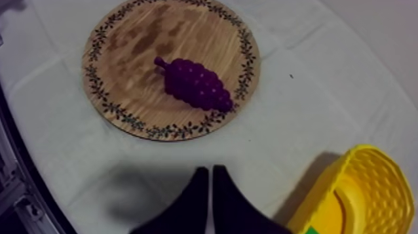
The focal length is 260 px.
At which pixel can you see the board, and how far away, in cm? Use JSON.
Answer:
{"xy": [125, 51], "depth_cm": 40.5}

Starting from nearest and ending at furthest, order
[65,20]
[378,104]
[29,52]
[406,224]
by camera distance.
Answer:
[406,224]
[29,52]
[65,20]
[378,104]

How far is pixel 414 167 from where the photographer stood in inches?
16.32

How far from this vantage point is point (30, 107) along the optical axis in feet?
1.135

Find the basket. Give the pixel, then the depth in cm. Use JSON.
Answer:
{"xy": [380, 182], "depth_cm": 33.5}

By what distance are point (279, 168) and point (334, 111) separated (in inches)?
6.20

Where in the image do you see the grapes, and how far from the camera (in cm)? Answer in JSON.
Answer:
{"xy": [195, 84], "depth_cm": 34.8}

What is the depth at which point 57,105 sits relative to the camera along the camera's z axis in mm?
355

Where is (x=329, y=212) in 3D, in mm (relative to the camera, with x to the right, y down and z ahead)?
(195, 156, 359)

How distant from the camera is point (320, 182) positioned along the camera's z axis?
31.0 centimetres

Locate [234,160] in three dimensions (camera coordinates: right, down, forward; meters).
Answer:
(0.037, 0.064, 0.370)

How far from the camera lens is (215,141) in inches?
14.74

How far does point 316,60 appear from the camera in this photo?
1.489 ft

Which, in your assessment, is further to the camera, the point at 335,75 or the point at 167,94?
the point at 335,75

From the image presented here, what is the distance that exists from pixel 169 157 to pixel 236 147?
0.099 meters

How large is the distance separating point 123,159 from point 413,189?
0.568m

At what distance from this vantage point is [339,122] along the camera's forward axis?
41.7 cm

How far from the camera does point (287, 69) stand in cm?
43.7

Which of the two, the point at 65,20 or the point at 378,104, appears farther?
the point at 378,104

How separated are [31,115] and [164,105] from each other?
22.7 centimetres
